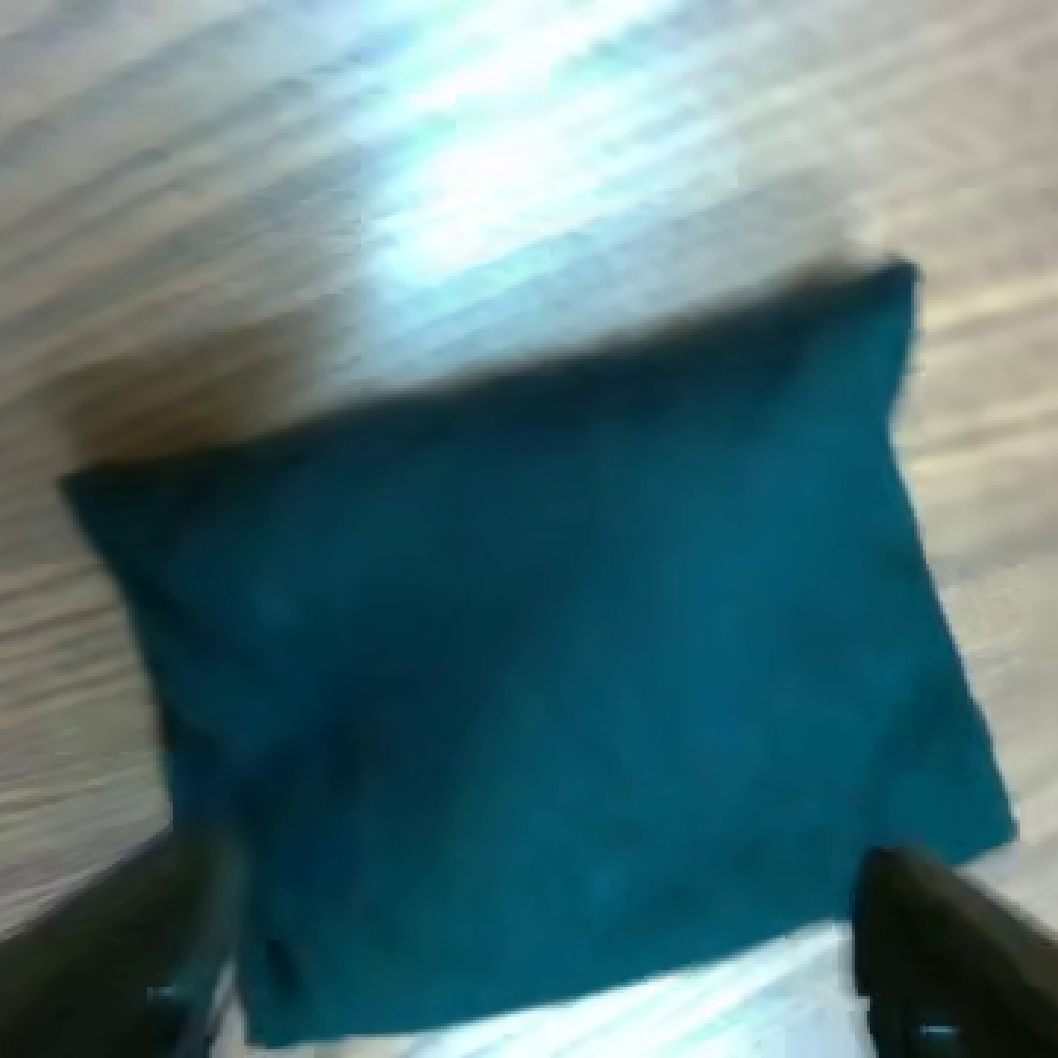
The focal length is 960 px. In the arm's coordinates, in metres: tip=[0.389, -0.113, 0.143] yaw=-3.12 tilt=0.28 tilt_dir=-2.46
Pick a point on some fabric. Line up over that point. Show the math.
Fabric: pixel (559, 680)
Going straight down, the gripper lands at: (418, 509)
Error right in the picture ≈ 0.033 m
Error up in the picture ≈ -0.045 m
Picture right, in the arm's axes = (cos(yaw), sin(yaw)) = (cos(-3.12), sin(-3.12)) = (-1.000, -0.022)
Picture up, in the arm's axes = (-sin(yaw), cos(yaw)) = (0.022, -1.000)
Move = error right × picture right + error up × picture up = 0.033 × (-1.000, -0.022) + (-0.045) × (0.022, -1.000) = (-0.034, 0.044) m
Goal = tip + move = (0.389, -0.113) + (-0.034, 0.044) = (0.355, -0.069) m
Distance to move = √((-0.034)² + 0.044²) = 0.056 m
Lined up to begin with (within 0.02 m)? 0.056 ≥ 0.02, so no
